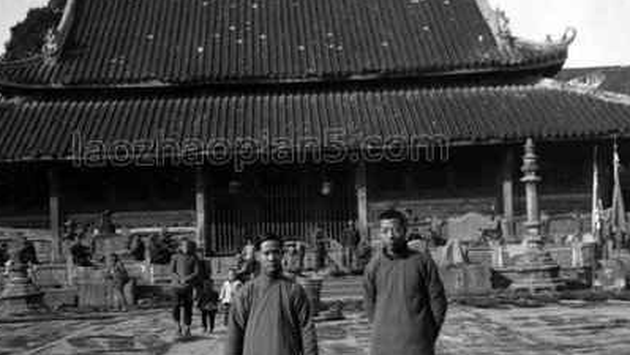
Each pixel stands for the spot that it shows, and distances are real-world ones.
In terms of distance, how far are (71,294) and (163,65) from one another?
9.13 meters

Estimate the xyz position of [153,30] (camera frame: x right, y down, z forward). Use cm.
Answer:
(-528, -482, 2848)

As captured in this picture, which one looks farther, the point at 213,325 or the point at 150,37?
the point at 150,37

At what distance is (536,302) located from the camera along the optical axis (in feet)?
55.3

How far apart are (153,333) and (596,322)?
6901 millimetres

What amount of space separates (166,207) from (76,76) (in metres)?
4.81

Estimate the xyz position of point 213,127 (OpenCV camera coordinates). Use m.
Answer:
(-2.78, -1.39, 24.09)

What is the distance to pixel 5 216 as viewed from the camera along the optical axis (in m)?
24.6

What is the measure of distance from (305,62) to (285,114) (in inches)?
91.6

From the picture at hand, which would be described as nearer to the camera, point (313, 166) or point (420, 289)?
point (420, 289)

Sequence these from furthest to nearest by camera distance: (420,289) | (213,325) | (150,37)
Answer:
(150,37) > (213,325) > (420,289)

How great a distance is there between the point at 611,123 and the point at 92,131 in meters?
13.8

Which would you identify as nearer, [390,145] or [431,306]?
[431,306]

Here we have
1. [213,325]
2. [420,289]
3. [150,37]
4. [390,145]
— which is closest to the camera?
[420,289]

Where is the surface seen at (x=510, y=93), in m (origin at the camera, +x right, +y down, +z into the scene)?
(5.58, -2.40, 25.42)

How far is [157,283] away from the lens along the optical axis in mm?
20666

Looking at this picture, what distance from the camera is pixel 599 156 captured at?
24.7 m

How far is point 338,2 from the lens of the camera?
29712 millimetres

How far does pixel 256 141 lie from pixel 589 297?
31.2ft

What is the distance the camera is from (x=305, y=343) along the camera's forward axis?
250 inches

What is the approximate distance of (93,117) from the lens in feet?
81.1

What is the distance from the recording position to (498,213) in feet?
81.8

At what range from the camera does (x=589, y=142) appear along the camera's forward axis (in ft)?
79.0
